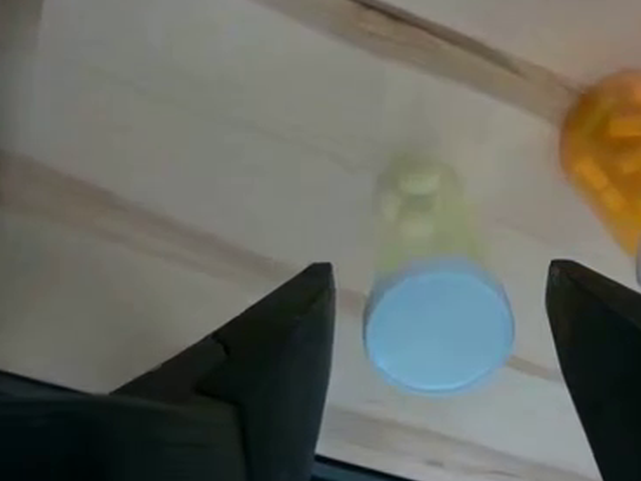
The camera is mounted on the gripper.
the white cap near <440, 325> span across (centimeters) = 2.5
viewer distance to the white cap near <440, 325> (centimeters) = 9.4
